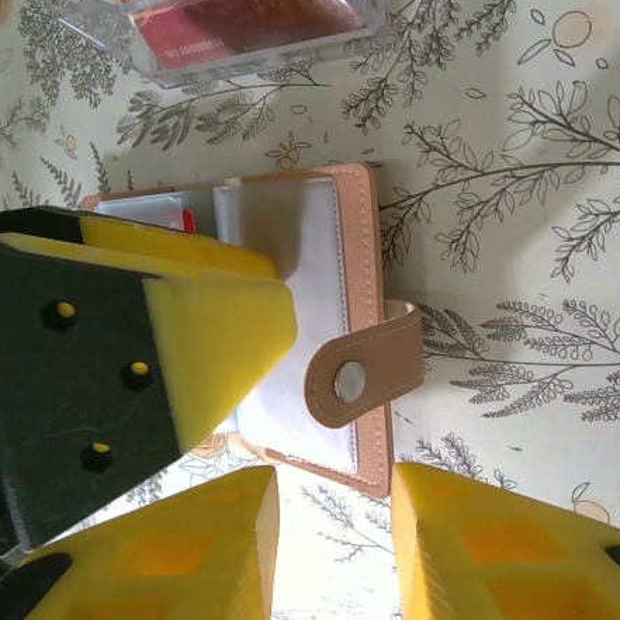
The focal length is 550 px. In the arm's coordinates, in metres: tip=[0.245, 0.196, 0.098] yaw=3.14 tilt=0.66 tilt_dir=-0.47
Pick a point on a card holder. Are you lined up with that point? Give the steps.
Card holder: pixel (317, 415)
Going straight down, the gripper lands at: (497, 361)
Offset right in the picture ≈ -0.021 m
Offset up in the picture ≈ 0.001 m
Picture right, in the arm's axes = (cos(yaw), sin(yaw)) = (cos(3.14), sin(3.14)) = (-1.000, 0.002)
Picture up, in the arm's axes = (-sin(yaw), cos(yaw)) = (-0.002, -1.000)
Move = offset right × picture right + offset up × picture up = -0.021 × (-1.000, 0.002) + 0.001 × (-0.002, -1.000) = (0.021, -0.001) m
Goal = tip + move = (0.245, 0.196) + (0.021, -0.001) = (0.266, 0.195) m
Length of the move = √(0.021² + (-0.001)²) = 0.021 m
Lined up (within 0.02 m)? 0.021 ≥ 0.02, so no
